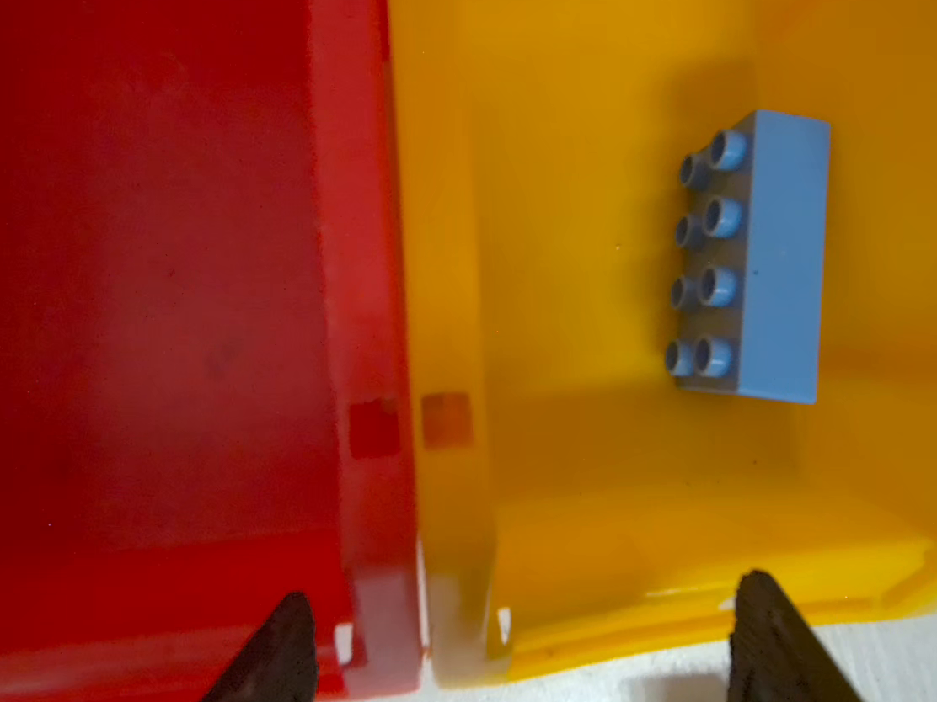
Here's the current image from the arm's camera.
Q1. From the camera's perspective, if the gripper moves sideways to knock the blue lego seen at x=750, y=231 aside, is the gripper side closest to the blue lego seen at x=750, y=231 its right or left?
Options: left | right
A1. right

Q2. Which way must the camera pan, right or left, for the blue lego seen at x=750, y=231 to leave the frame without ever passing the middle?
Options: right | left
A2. left

